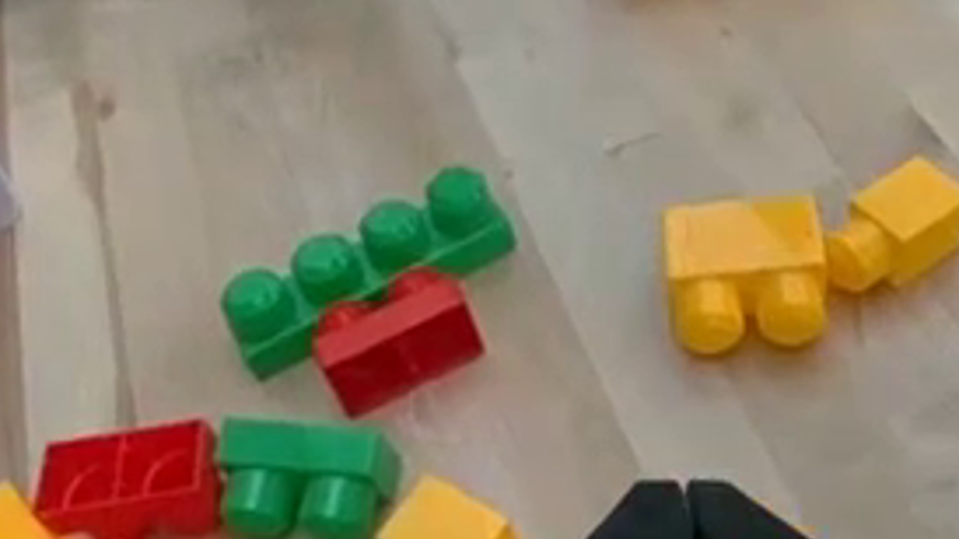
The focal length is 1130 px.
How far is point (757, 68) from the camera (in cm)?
55.7
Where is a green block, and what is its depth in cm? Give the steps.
Position in the image: (449, 239)
Endpoints: (235, 335), (494, 204)
Apparent size = sqrt((494 - 235)^2 + (335 - 204)^2) = 290 px
True size ≈ 12.1 cm
Depth = focal length * true size / apparent size = 1130 * 12.1 / 290 = 47.1 cm
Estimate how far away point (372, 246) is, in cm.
47.7
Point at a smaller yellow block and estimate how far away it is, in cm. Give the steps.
Position in the image: (901, 239)
Endpoints: (869, 190), (923, 272)
Apparent size = sqrt((923 - 869)^2 + (272 - 190)^2) = 98 px
True size ≈ 4.0 cm
Depth = focal length * true size / apparent size = 1130 * 4.0 / 98 = 46.1 cm
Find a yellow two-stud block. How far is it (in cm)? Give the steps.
Position in the image: (743, 246)
Endpoints: (670, 283), (823, 267)
Apparent size = sqrt((823 - 670)^2 + (283 - 267)^2) = 154 px
True size ≈ 6.0 cm
Depth = focal length * true size / apparent size = 1130 * 6.0 / 154 = 44.0 cm
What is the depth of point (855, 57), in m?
0.552
